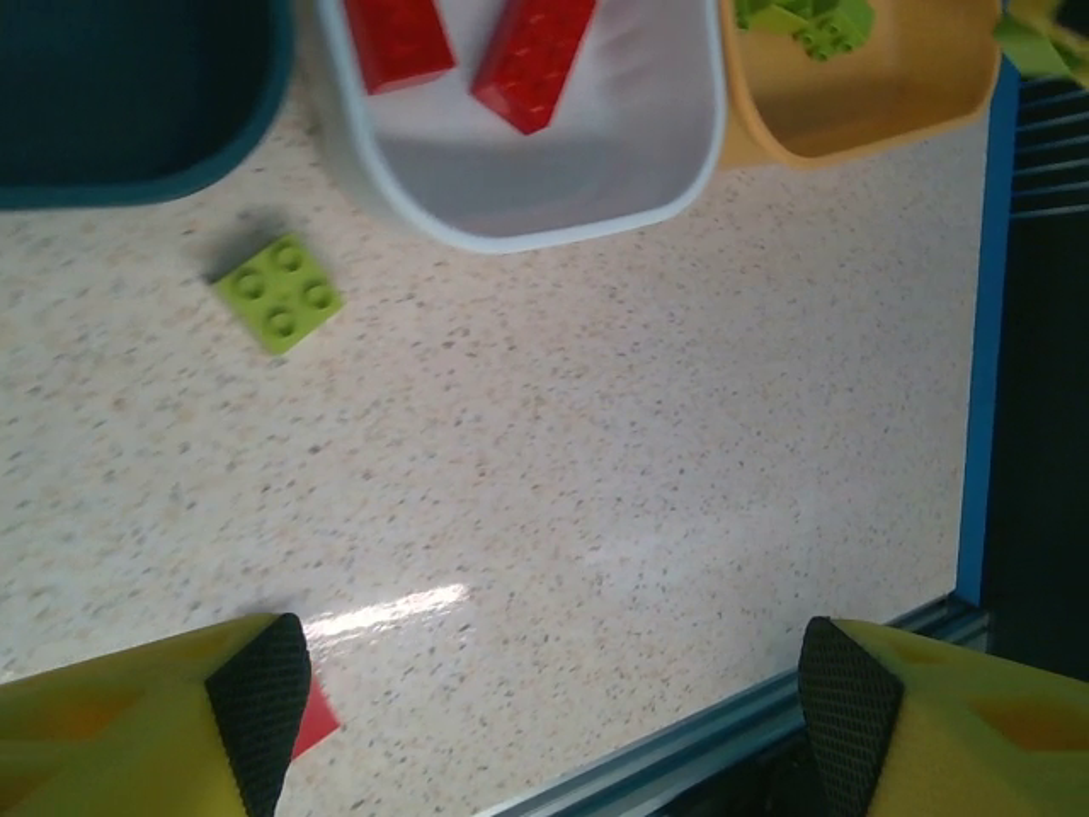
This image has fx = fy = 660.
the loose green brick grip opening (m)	0.032
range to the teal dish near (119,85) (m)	0.210
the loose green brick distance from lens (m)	0.229
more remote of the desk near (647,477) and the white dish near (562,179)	desk
